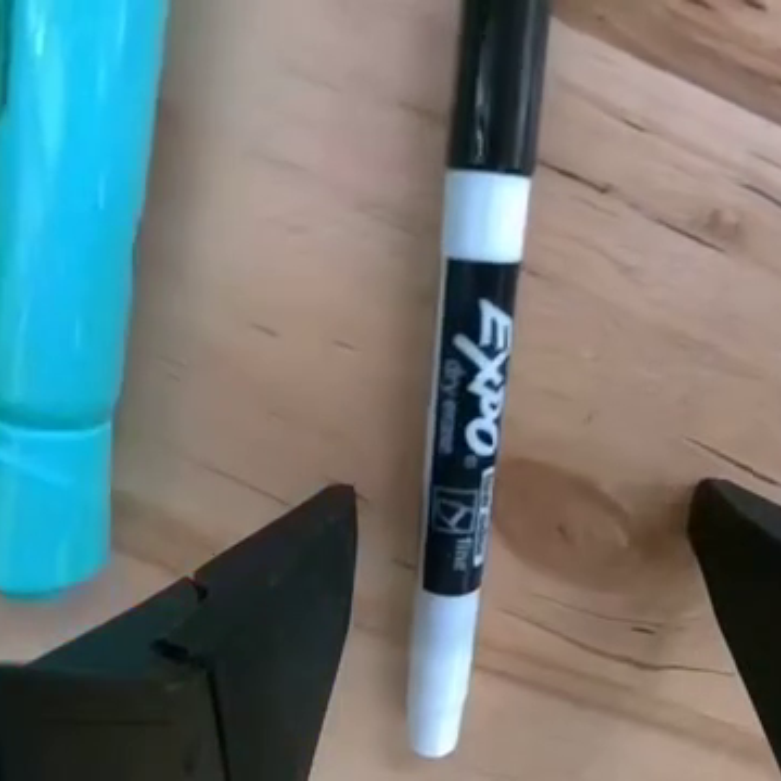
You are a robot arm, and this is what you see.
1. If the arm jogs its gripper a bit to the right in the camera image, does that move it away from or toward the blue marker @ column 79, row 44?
away from
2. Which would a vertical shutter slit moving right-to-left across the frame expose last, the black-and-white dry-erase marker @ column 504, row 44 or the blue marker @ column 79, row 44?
the blue marker
